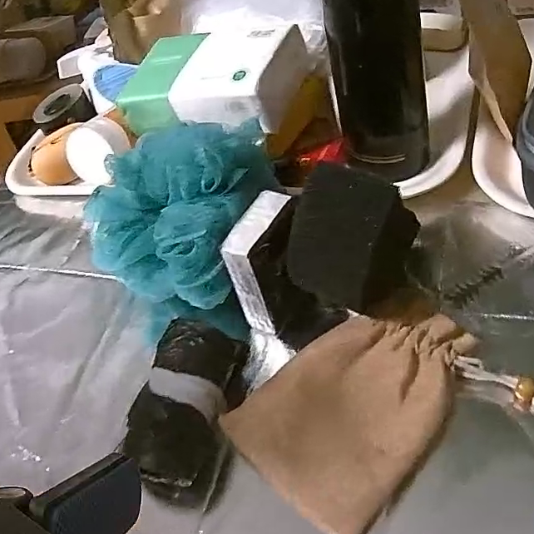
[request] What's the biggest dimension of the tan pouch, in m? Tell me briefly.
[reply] Roughly 0.133 m.
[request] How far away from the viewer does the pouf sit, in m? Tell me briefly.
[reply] Looks like 0.360 m.
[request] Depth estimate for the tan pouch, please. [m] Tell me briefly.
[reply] The camera is 0.331 m from the tan pouch.
